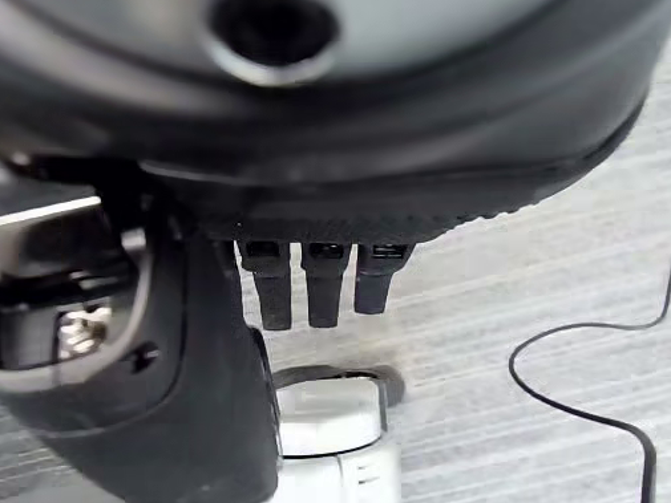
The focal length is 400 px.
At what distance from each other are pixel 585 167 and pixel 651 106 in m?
0.662

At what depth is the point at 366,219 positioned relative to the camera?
7.6 cm

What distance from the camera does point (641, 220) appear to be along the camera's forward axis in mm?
549

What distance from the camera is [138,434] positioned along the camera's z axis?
0.191 feet

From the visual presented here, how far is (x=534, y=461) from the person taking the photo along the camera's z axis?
0.498 meters

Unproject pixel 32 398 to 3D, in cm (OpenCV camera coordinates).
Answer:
(-3.8, 1.8, 4.7)

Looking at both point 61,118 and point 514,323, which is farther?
point 514,323

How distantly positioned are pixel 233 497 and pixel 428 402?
43.9 cm

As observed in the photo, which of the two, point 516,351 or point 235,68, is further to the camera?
point 516,351

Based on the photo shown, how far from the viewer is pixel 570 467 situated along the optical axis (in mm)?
496

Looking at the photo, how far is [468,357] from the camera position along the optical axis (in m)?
0.521

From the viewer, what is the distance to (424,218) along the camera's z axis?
7.6cm

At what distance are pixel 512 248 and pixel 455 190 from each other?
0.527 m

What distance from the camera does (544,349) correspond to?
0.521 meters

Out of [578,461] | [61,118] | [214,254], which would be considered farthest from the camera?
[578,461]

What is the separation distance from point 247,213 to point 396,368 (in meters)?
0.489

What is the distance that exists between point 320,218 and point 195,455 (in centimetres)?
5.5

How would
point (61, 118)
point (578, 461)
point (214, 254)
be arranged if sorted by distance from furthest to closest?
1. point (578, 461)
2. point (214, 254)
3. point (61, 118)

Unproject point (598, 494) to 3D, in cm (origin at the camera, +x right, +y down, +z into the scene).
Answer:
(32.8, 30.4, 49.1)

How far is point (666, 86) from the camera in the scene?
582 mm

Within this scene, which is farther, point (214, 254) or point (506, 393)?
point (506, 393)

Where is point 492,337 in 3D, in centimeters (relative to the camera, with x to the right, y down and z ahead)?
(20.4, 11.4, 52.5)

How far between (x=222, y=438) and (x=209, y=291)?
37mm
